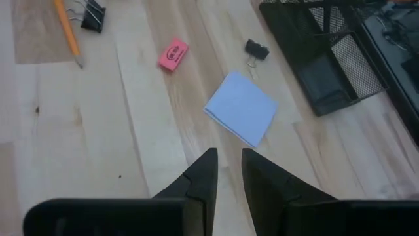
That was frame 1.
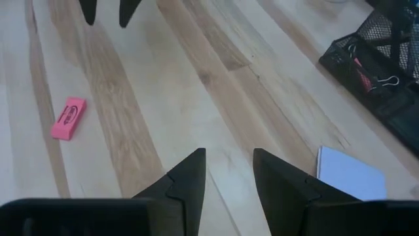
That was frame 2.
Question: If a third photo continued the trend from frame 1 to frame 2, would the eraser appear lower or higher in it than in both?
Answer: Lower

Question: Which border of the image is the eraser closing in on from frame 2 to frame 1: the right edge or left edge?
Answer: Right edge

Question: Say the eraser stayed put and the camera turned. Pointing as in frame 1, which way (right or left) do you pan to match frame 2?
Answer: Right

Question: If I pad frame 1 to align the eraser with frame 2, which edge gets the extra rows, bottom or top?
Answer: Top

